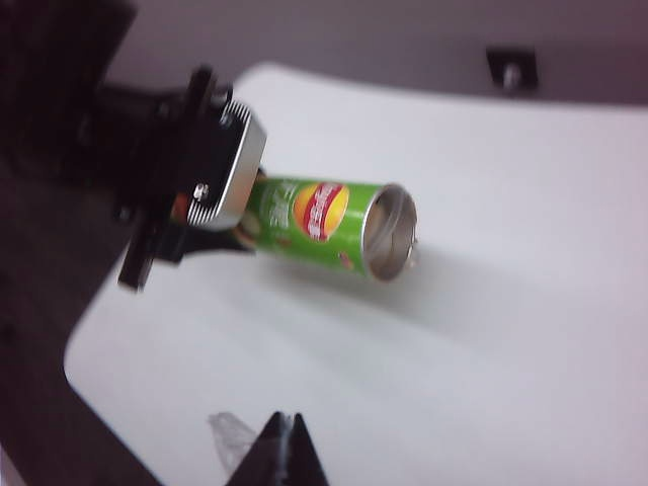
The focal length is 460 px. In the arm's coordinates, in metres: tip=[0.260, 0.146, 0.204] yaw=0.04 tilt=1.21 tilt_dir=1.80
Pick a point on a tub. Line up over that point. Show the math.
Tub: at (325, 225)
Spot straight below the gripper: below the picture
Offset right in the picture ≈ -0.057 m
Offset up in the picture ≈ 0.153 m
Picture right, in the arm's axes = (cos(yaw), sin(yaw)) = (cos(0.04), sin(0.04)) = (0.999, 0.040)
Picture up, in the arm's axes = (-sin(yaw), cos(yaw)) = (-0.040, 0.999)
Move = offset right × picture right + offset up × picture up = -0.057 × (0.999, 0.040) + 0.153 × (-0.040, 0.999) = (-0.063, 0.151) m
New position = tip + move = (0.260, 0.146) + (-0.063, 0.151) = (0.197, 0.297) m
Distance to move = √((-0.063)² + 0.151²) = 0.164 m
Lined up before the move (within 0.02 m)? 0.164 ≥ 0.02, so no
